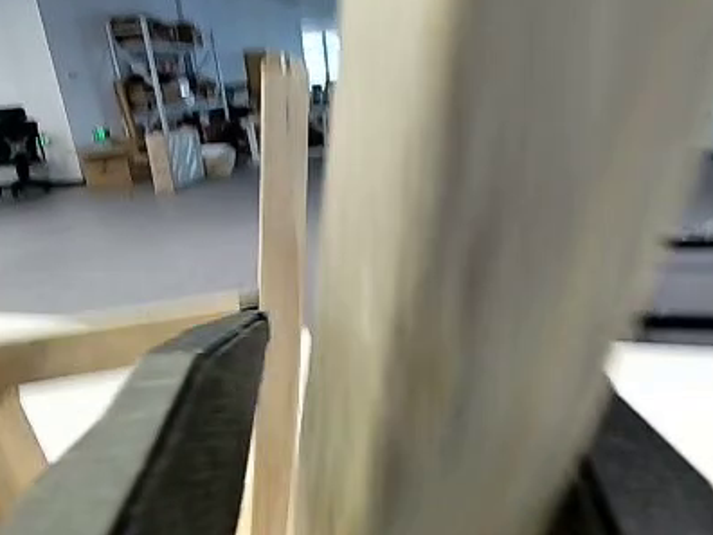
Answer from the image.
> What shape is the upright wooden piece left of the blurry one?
It is a long, straight bar.
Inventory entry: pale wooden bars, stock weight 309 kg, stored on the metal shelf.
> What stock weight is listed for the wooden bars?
The listed stock weight is 309 kg.
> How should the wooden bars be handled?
Grip them firmly but gently by their flat sides and move them slowly to avoid knocking the other pieces.
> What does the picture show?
A close, blurry view of pale wooden pieces and dark gripper fingers over a white surface, with a grey-floored room and cluttered shelves behind.
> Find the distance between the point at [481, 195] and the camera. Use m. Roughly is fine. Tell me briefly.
Looks like 0.05 metres.
